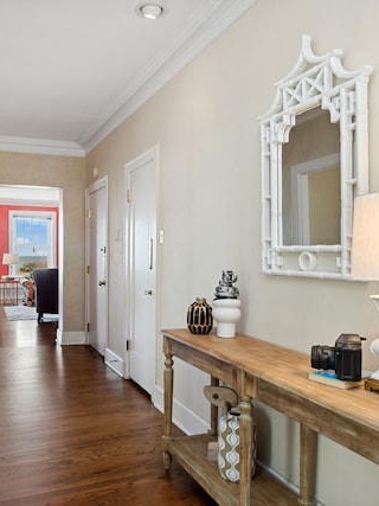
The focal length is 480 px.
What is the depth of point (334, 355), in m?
1.536
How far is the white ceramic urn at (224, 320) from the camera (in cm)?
241.4
